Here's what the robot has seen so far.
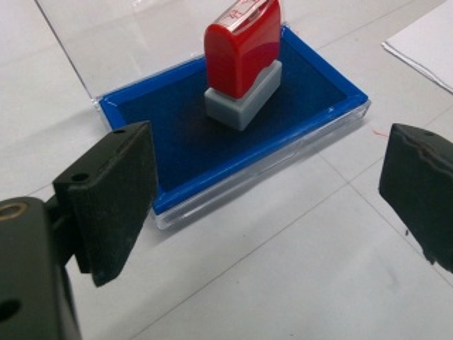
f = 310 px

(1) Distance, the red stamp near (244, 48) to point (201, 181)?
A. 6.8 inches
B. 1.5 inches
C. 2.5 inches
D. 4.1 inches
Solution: C.
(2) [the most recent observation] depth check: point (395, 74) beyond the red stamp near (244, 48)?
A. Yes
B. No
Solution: A.
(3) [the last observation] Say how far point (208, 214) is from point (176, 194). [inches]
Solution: 0.8 inches
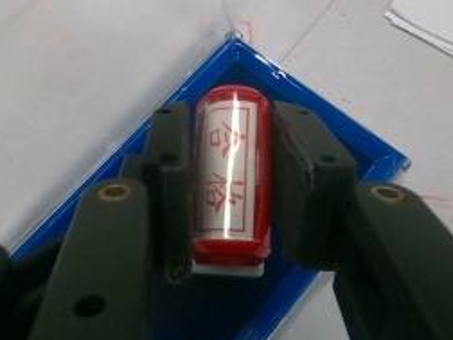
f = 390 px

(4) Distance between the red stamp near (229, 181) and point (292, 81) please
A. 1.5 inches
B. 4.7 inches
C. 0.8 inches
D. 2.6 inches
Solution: D.
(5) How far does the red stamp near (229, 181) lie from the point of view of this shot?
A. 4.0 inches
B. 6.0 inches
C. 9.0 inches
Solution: A.
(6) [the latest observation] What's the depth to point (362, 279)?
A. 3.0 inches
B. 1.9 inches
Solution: A.
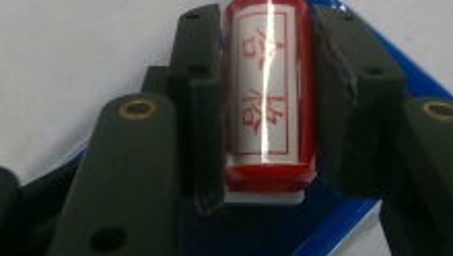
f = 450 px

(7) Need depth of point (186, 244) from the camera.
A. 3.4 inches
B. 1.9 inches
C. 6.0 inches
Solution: C.
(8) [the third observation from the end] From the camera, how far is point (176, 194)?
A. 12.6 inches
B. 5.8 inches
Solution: B.
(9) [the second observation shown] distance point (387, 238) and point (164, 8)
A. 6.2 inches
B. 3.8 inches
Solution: A.
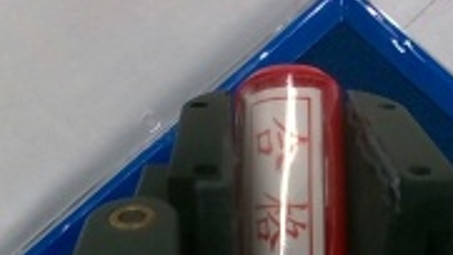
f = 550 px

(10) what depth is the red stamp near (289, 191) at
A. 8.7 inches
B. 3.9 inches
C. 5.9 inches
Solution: B.
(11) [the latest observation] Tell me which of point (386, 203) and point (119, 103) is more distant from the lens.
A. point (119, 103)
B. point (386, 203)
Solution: A.
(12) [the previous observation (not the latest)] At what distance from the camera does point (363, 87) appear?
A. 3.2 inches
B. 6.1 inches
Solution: A.
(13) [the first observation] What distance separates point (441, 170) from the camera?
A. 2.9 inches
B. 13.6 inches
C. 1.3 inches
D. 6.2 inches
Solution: A.
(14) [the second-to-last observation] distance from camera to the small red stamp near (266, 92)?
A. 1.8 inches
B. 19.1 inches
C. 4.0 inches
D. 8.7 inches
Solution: C.
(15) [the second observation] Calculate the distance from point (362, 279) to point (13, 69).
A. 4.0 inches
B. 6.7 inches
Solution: B.
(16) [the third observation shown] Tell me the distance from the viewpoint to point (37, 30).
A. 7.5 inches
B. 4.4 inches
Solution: A.
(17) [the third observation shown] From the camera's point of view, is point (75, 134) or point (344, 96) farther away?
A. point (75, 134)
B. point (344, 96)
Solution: A.
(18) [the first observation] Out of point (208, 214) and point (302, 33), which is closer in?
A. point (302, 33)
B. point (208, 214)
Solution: B.
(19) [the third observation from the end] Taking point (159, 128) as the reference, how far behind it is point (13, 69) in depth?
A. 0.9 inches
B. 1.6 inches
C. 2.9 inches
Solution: C.
